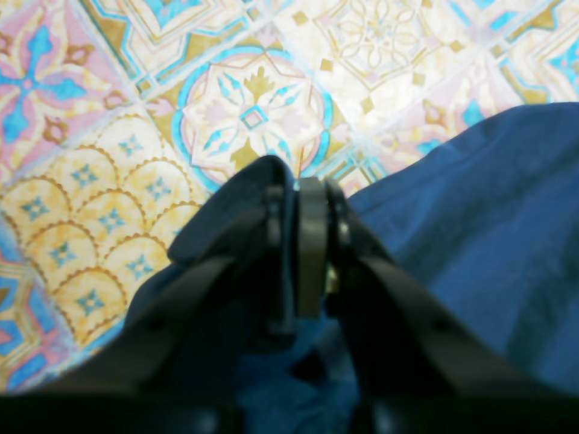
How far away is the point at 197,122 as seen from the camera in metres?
0.181

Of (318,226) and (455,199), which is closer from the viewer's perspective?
(318,226)

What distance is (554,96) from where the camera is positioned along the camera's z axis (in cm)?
18.3

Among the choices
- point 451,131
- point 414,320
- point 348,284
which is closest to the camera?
point 414,320

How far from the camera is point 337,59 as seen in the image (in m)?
0.187

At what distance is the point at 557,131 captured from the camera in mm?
163

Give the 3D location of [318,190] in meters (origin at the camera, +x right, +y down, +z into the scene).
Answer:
(0.010, -0.009, 0.108)

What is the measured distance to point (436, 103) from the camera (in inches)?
7.17

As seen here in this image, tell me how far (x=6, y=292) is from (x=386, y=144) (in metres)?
0.209

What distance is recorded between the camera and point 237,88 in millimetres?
184

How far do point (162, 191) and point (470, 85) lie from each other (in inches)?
7.16

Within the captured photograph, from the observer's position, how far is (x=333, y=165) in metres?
0.177

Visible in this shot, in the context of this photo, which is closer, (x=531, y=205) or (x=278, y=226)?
(x=278, y=226)

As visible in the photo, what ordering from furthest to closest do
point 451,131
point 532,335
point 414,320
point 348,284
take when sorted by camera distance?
point 451,131 > point 532,335 > point 348,284 > point 414,320

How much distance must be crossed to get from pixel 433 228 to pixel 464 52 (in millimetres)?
110

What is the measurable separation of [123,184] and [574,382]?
0.241m

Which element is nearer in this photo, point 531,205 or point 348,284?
point 348,284

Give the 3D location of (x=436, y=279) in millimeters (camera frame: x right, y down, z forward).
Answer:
(70, 30, 153)

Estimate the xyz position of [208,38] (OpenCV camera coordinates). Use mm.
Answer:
(-45, -101, 189)

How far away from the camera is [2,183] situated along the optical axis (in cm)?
17.6

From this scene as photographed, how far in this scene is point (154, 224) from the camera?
17.3 cm

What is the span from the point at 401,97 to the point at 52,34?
0.655 ft

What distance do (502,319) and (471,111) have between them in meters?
0.113
